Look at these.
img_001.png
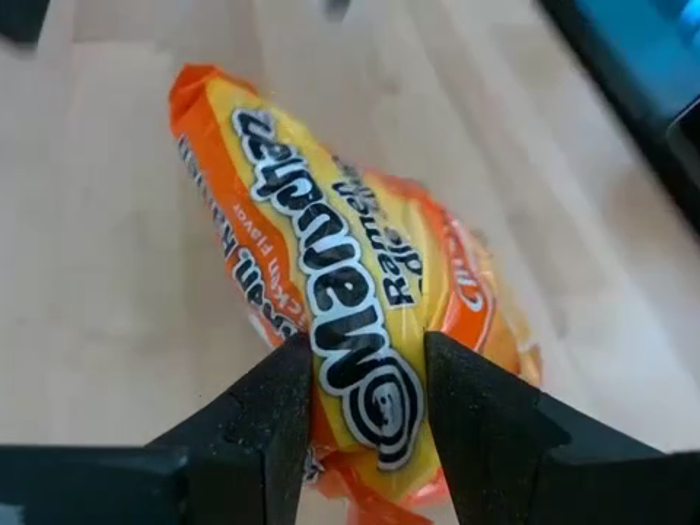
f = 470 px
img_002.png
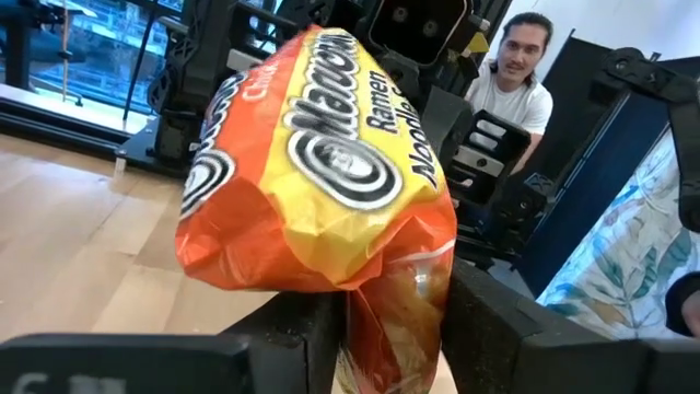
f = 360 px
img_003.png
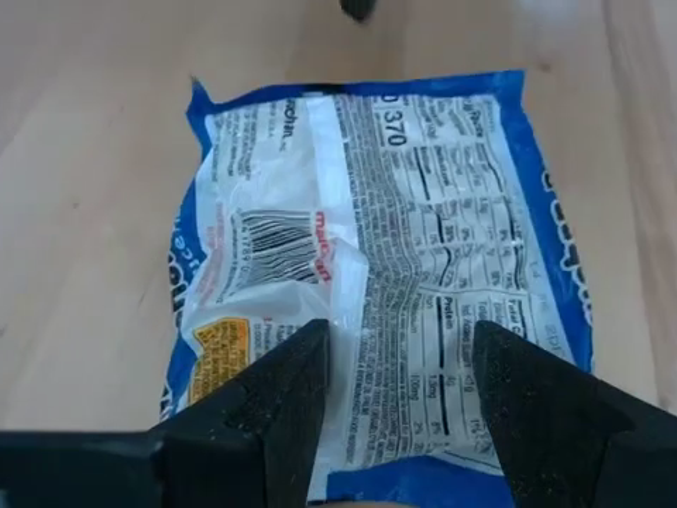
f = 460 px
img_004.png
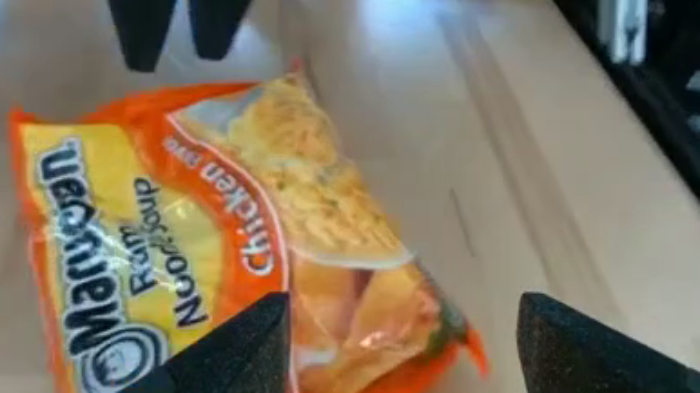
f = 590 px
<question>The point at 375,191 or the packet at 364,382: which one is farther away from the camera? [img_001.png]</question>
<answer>The point at 375,191.</answer>
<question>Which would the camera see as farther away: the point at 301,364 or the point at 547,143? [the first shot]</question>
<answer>The point at 547,143.</answer>
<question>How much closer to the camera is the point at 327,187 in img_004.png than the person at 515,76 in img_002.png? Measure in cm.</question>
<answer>102.1 centimeters.</answer>
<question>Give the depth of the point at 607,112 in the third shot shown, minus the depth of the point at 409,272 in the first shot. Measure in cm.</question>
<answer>6.9 centimeters.</answer>
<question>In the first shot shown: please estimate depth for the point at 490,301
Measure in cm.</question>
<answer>13.4 centimeters.</answer>
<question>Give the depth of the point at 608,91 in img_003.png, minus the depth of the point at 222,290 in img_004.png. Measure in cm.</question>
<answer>2.8 centimeters.</answer>
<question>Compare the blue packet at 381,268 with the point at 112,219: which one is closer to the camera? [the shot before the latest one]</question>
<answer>The blue packet at 381,268.</answer>
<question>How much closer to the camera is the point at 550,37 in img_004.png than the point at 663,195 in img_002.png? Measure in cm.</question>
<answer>148.4 centimeters.</answer>
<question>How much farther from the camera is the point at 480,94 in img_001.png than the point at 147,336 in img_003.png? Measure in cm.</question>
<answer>12.4 centimeters.</answer>
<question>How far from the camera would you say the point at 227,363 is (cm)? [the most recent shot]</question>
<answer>7.5 centimeters.</answer>
